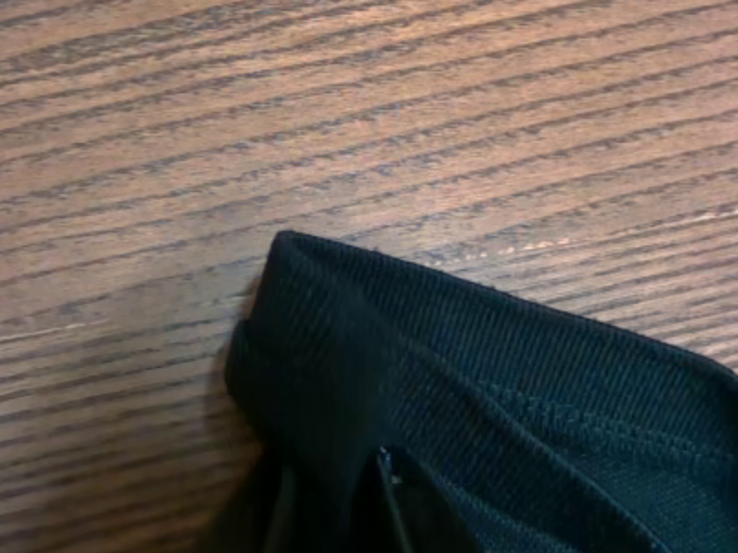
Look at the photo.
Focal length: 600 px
Prompt: Say the depth of the spot at pixel (711, 356). Use meters. Leave out the unit.
Response: 0.120

Prompt: Say the depth of the spot at pixel (116, 17). Use meters. Leave out the unit.
Response: 0.125

Prompt: Say the depth of the spot at pixel (165, 292). Use meters. Leave out the unit.
Response: 0.107

Prompt: Say the depth of the spot at pixel (96, 268). Use meters. Leave out the unit.
Response: 0.107

Prompt: Say the depth of the spot at pixel (632, 343). Use meters. Leave out the unit.
Response: 0.113

Prompt: Say the depth of the spot at pixel (528, 436). Use meters. Leave out the unit.
Response: 0.107

